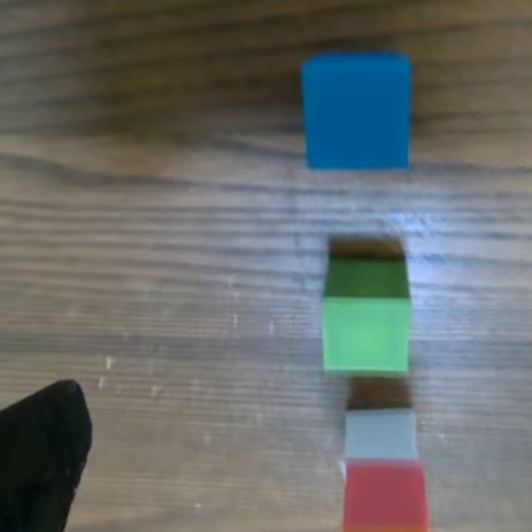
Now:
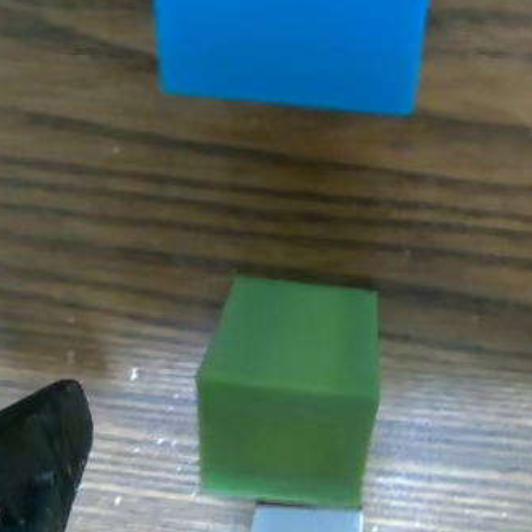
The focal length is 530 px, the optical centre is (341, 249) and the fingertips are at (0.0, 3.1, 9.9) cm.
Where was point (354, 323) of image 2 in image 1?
[395, 274]
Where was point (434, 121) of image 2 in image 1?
[423, 166]
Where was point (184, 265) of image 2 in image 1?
[302, 255]
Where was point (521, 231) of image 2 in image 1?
[478, 218]
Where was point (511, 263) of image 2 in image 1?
[476, 236]
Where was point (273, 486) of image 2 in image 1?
[361, 362]
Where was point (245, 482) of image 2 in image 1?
[347, 361]
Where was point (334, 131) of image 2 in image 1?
[375, 177]
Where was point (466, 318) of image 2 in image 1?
[457, 270]
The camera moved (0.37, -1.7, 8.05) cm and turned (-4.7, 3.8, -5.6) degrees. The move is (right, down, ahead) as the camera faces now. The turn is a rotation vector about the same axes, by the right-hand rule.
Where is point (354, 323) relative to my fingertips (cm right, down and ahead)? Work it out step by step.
Same point in image 1: (395, 274)
Lens distortion: small
Without the rotation = (395, 274) rotated by (4.7, -3.8, 5.6) degrees = (359, 234)
Shift in y = 234 - 323 = -89 px
Pixels from centre = 234 - 249 = -15 px
Depth = (focal length * move down - pixels from centre * move ahead) / shift = (530 * (-1.7) - (-15) * 8.05) / (-89) = (-901 - (-120.75)) / (-89) = -780.25 / (-89) = 8.8 cm
Right of the camera = (x - centre x) * depth / focal length = (354 - 341) * 8.8 / 530 = 0.2 cm
Down from the camera = (y - centre y) * depth / focal length = (323 - 249) * 8.8 / 530 = 1.2 cm
From the fingertips = (right, down, depth) - fingertips = (0.2, 1.2, 8.8) - (0.0, 3.1, 9.9) = (0.2, -1.9, -1.1) cm
Would closing now pinch that exact spot? no
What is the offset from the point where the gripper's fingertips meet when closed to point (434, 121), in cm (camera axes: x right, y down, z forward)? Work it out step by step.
Same point in image 1: (423, 166)
Lens distortion: small
Without the rotation = (423, 166) rotated by (4.7, -3.8, 5.6) degrees = (398, 129)
Shift in x = 398 - 434 = -36 px
Pixels from centre = 398 - 341 = 57 px
Depth = (focal length * move right - pixels from centre * move ahead) / shift = (530 * 0.37 - 57 * 8.05) / (-36) = (196.1 - 458.85) / (-36) = -262.75 / (-36) = 7.3 cm
Right of the camera = (x - centre x) * depth / focal length = (434 - 341) * 7.3 / 530 = 1.3 cm
Down from the camera = (y - centre y) * depth / focal length = (121 - 249) * 7.3 / 530 = -1.8 cm
From the fingertips = (right, down, depth) - fingertips = (1.3, -1.8, 7.3) - (0.0, 3.1, 9.9) = (1.3, -4.9, -2.6) cm
Would closing now pinch that exact spot? no
